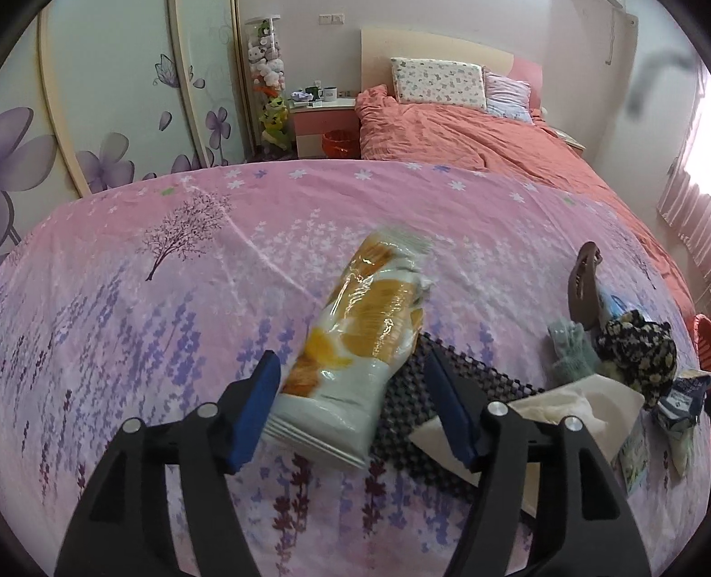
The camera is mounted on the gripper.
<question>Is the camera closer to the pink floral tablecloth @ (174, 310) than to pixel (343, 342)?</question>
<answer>No</answer>
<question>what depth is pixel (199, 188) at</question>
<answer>Roughly 302 mm</answer>
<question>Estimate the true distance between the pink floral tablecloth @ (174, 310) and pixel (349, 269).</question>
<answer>Roughly 140 mm</answer>
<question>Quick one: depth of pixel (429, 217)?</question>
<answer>Roughly 254 mm</answer>
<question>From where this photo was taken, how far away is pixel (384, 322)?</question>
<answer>Roughly 132 mm</answer>
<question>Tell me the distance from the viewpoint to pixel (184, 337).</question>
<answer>Roughly 167 mm</answer>
